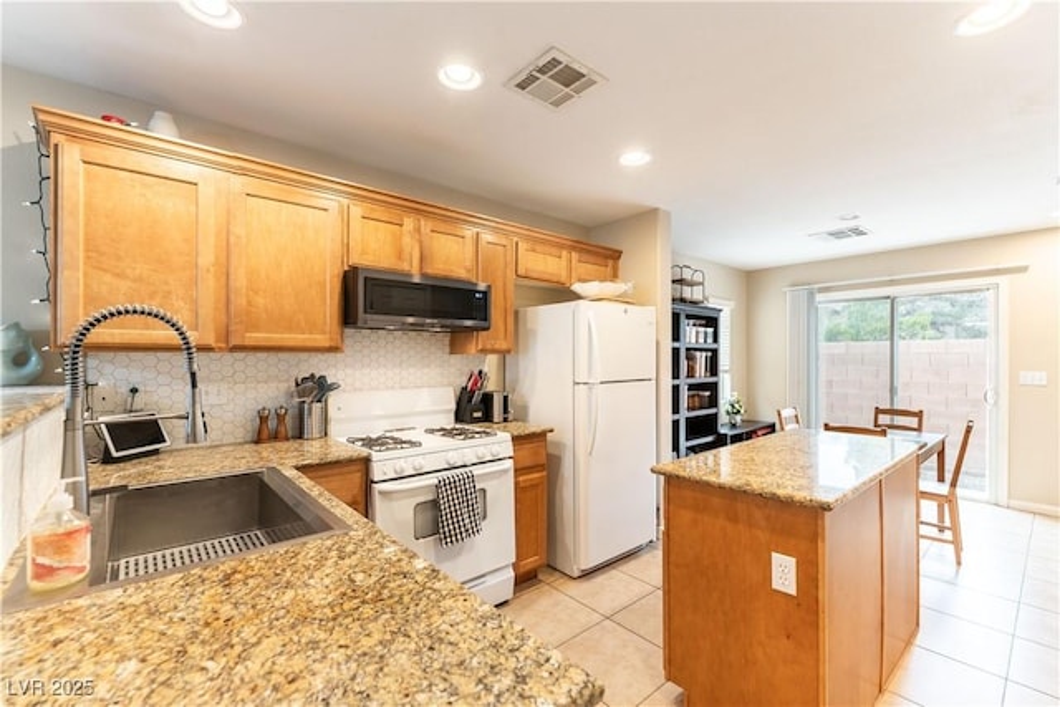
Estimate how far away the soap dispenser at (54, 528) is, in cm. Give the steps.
Endpoints: (61, 480), (61, 588)
True size ≈ 18.5 cm
Apparent size = 588 - 480 = 108 px
Focal length ≈ 470 px
Depth = focal length · true size / apparent size = 470 · 18.5 / 108 = 80.5 cm
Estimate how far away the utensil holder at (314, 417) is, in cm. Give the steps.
Endpoints: (312, 400), (312, 439)
True size ≈ 20.2 cm
Apparent size = 439 - 400 = 39 px
Depth = focal length · true size / apparent size = 470 · 20.2 / 39 = 243.4 cm
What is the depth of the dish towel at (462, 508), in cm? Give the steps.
Endpoints: (457, 471), (460, 543)
True size ≈ 35.4 cm
Apparent size = √((460 - 457)² + (543 - 471)²) = 72 px
Depth = focal length · true size / apparent size = 470 · 35.4 / 72 = 231.1 cm
